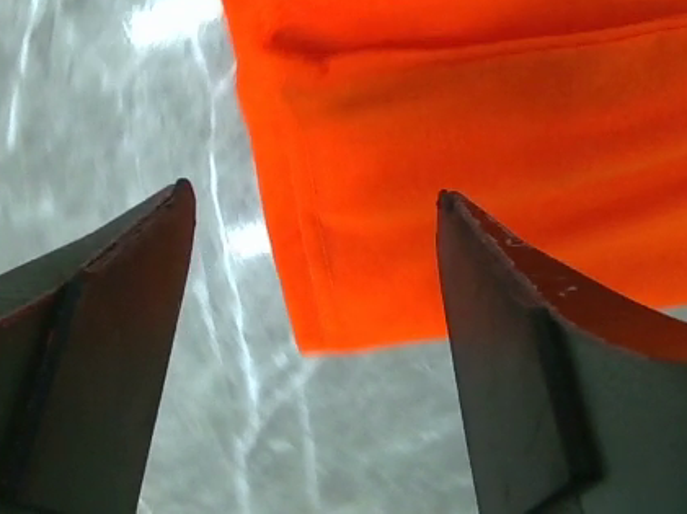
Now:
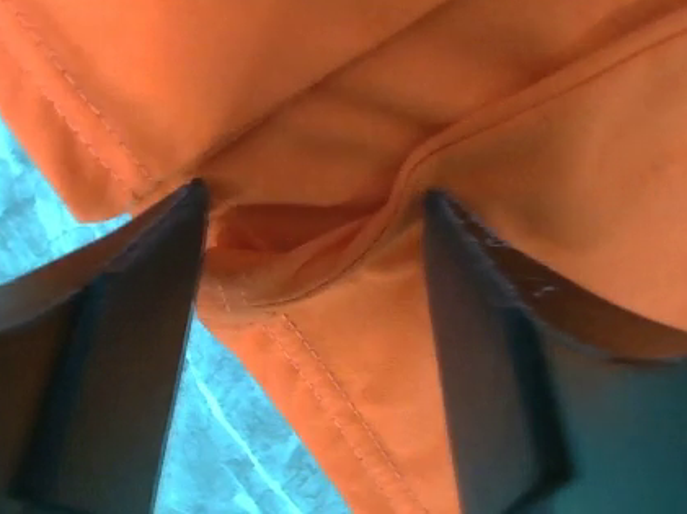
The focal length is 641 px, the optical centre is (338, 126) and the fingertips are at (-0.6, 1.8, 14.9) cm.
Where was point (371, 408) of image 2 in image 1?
[329, 218]
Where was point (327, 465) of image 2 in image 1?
[278, 260]
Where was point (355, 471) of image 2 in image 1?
[298, 267]
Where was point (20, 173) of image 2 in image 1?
out of view
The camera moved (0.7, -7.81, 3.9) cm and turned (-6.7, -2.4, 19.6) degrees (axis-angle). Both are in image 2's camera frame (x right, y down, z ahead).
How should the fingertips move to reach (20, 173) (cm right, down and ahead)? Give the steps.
Same point in image 1: out of view, so can't triangulate
Depth ≈ 16.0 cm
Right of the camera = (x - centre x) * depth / focal length = (20 - 338) * 16.0 / 641 = -7.9 cm
Down from the camera = (y - centre y) * depth / focal length = (173 - 126) * 16.0 / 641 = 1.2 cm
From the fingertips = (right, down, depth) - fingertips = (-7.9, 1.2, 16.0) - (-0.6, 1.8, 14.9) = (-7.3, -0.6, 1.1) cm
Between the fingers? no
